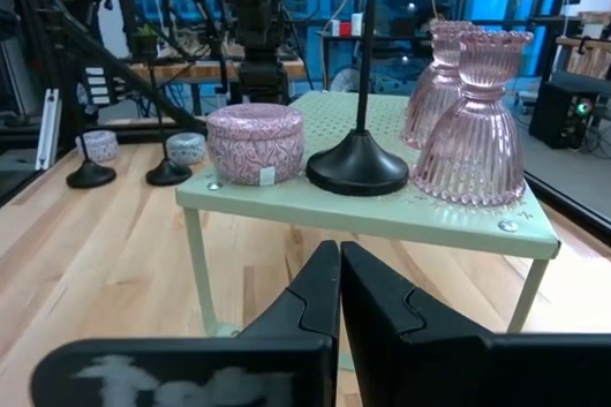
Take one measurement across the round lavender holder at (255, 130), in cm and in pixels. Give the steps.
Actual span ≈ 5.8 cm
Edge pixels: (208, 144), (302, 144)
Span in the image = 302 - 208 = 94 px
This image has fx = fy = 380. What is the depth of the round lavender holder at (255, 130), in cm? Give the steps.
Distance = focal length × actual span / span in the image = 380 × 5.8 / 94 = 23.4 cm
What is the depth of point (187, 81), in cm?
164.5
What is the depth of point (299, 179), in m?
0.245
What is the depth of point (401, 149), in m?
0.303
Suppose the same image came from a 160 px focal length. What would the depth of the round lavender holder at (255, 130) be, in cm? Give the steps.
Distance = focal length × actual span / span in the image = 160 × 5.8 / 94 = 9.9 cm
